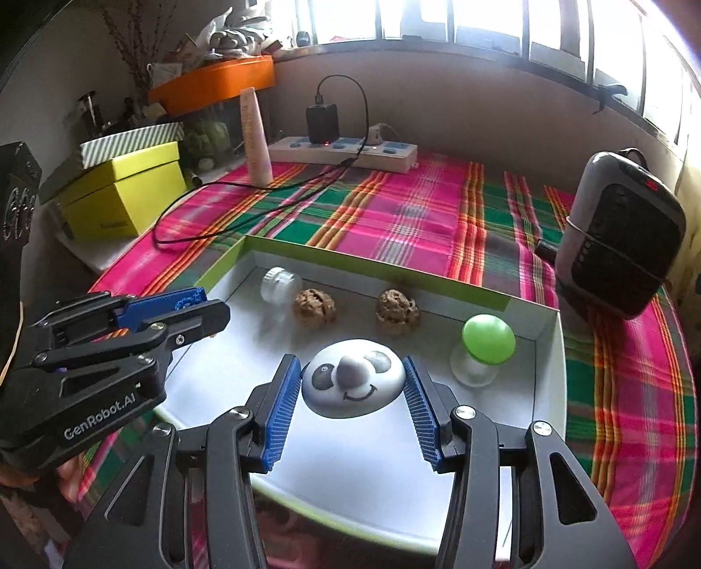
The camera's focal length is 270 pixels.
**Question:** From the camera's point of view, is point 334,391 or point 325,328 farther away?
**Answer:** Point 325,328

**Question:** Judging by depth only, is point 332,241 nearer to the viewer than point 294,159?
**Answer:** Yep

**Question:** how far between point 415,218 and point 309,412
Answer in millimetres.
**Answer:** 211 millimetres

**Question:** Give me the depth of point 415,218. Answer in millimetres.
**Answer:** 265 millimetres

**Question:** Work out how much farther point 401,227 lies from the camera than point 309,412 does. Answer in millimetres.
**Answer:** 114 millimetres

